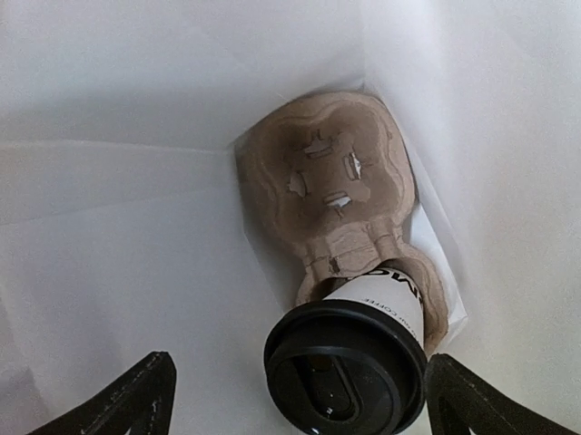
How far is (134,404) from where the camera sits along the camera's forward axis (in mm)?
69

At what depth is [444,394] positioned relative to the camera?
82 mm

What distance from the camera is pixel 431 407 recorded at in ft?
0.291

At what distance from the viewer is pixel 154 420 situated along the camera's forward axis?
7.9 cm

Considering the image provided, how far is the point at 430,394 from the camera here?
9.2cm

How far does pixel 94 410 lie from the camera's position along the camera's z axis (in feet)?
0.180
